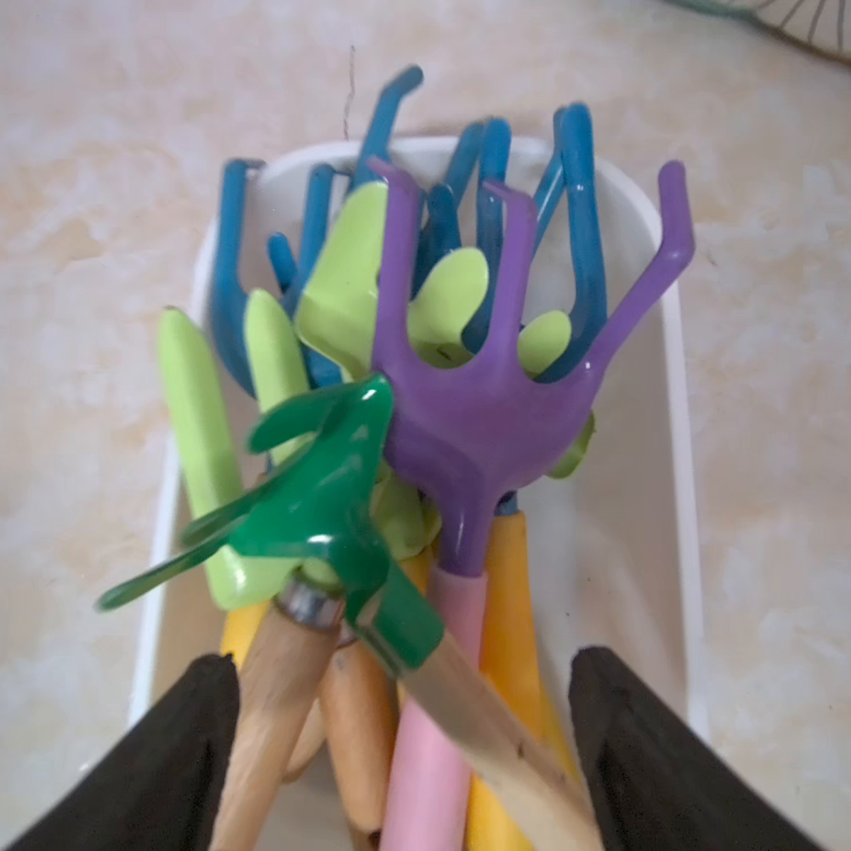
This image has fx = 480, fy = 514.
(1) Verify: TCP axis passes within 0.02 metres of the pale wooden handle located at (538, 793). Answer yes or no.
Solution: No.
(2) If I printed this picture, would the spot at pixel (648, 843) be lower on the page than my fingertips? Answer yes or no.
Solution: Yes.
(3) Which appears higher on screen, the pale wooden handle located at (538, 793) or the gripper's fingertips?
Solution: The gripper's fingertips.
